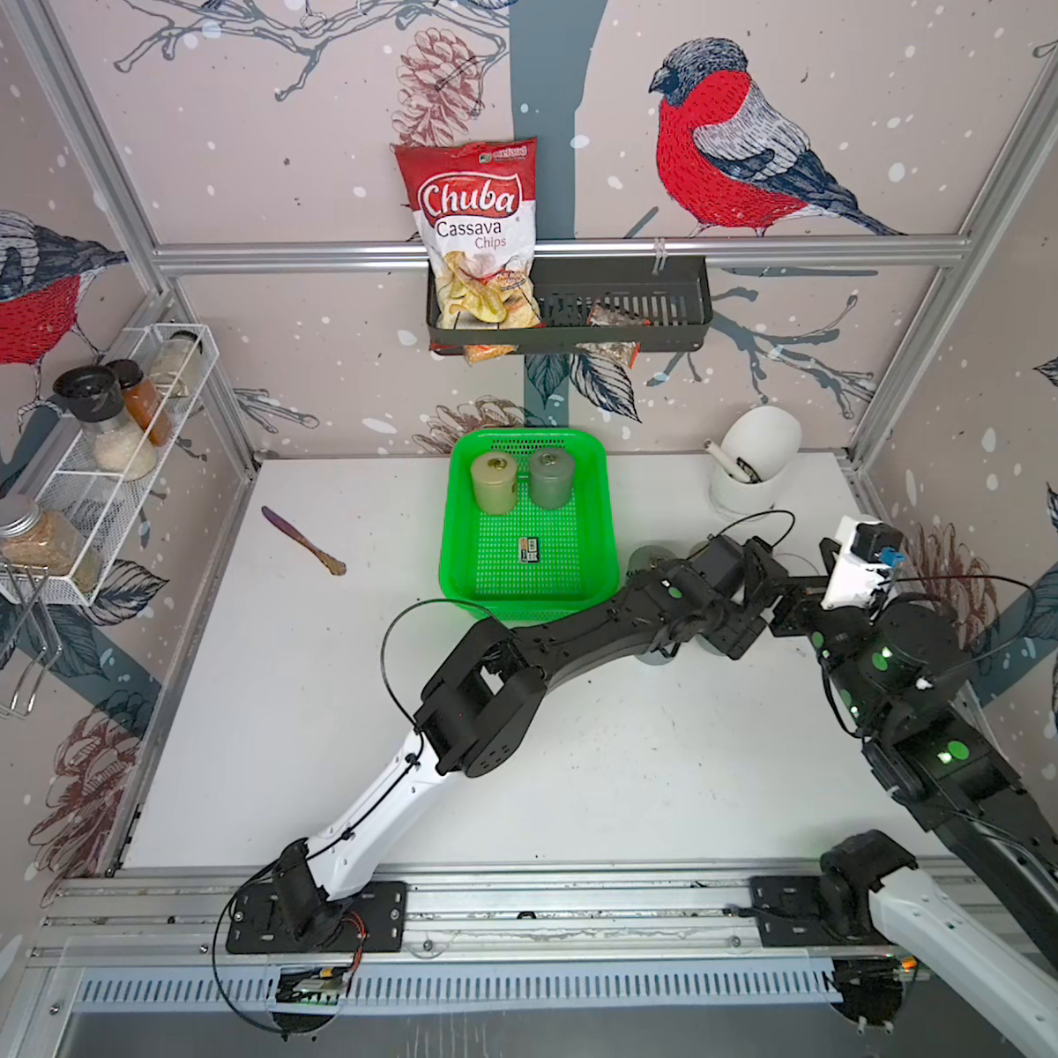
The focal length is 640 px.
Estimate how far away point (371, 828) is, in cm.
61.7
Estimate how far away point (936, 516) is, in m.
1.055
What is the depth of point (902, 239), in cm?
96.7
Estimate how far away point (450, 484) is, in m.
1.054
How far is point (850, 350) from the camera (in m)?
1.119
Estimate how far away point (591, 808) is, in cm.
83.1
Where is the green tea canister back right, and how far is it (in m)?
(549, 467), 1.086 m
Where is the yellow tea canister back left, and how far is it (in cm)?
(495, 473), 108.5 cm
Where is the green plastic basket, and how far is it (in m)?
(529, 532), 1.107 m
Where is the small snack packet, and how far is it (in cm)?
(605, 316), 92.5 cm
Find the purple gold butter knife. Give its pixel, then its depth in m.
(336, 567), 1.066 m
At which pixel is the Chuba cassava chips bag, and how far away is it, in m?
(479, 249), 0.851 m
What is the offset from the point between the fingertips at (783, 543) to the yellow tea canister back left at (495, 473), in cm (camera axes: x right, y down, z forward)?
-33.4, -9.9, 37.8
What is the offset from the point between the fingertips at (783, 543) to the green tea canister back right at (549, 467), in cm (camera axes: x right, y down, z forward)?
-24.2, -10.8, 37.9
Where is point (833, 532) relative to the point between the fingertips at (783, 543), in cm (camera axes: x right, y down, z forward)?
0.7, -1.5, -9.9
